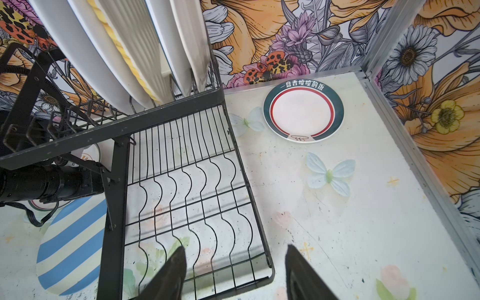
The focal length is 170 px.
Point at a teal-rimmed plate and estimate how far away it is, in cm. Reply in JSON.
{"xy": [302, 104], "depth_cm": 45.7}
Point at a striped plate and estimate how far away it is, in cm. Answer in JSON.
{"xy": [70, 246], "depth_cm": 38.2}
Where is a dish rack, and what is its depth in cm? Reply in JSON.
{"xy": [179, 195], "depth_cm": 39.0}
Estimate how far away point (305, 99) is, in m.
0.462
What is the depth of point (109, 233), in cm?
32.3
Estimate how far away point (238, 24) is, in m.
0.406
